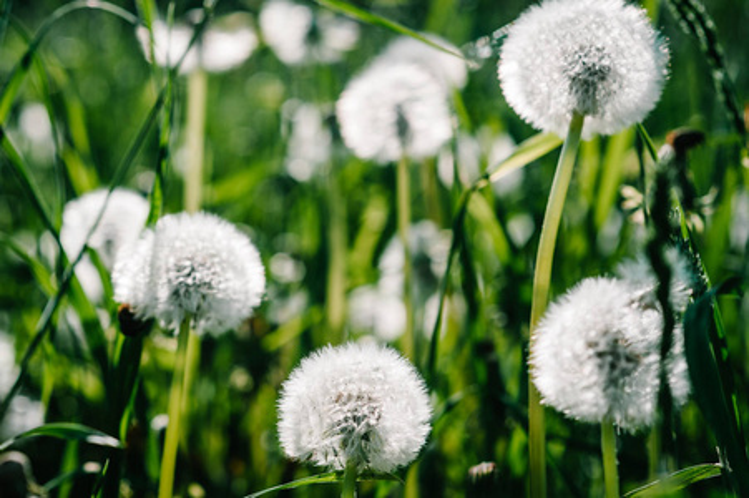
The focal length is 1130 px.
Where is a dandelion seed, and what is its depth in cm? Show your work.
Position in the image: (191, 273)
Endpoints: (115, 269), (264, 278)
Size in pixels = √((264 - 115)² + (278 - 269)²) = 149 px
Real size ≈ 4.6 cm
Distance = focal length · real size / size in pixels = 1130 · 4.6 / 149 = 34.9 cm
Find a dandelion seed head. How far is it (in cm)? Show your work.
Position in the image: (605, 356)
Endpoints: (547, 311), (681, 404)
Size in pixels = √((681 - 547)² + (404 - 311)²) = 163 px
Real size ≈ 4.2 cm
Distance = focal length · real size / size in pixels = 1130 · 4.2 / 163 = 29.1 cm
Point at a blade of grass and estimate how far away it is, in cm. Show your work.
Position in the image: (457, 223)
Endpoints: (427, 379), (540, 133)
Size in pixels = √((540 - 427)² + (379 - 133)²) = 271 px
Real size ≈ 8.7 cm
Distance = focal length · real size / size in pixels = 1130 · 8.7 / 271 = 36.3 cm
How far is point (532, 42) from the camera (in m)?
0.325
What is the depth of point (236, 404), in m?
0.478
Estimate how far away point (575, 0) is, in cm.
32.6
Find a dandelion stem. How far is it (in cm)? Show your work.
Position in the image: (407, 263)
Endpoints: (402, 158), (411, 359)
Size in pixels = √((411 - 402)² + (359 - 158)²) = 201 px
Real size ≈ 8.1 cm
Distance = focal length · real size / size in pixels = 1130 · 8.1 / 201 = 45.5 cm
